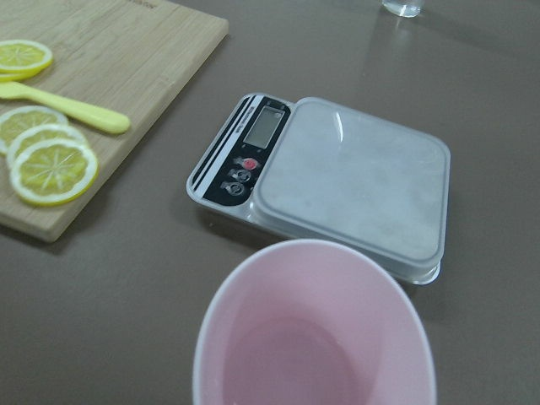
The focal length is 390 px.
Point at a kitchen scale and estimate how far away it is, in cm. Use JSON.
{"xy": [310, 168], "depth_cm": 30.8}
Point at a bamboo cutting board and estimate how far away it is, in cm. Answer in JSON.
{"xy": [126, 54], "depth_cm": 40.3}
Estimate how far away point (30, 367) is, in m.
0.231
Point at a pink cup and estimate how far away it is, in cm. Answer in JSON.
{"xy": [308, 325], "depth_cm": 18.6}
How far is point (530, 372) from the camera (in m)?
0.274
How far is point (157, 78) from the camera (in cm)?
38.7
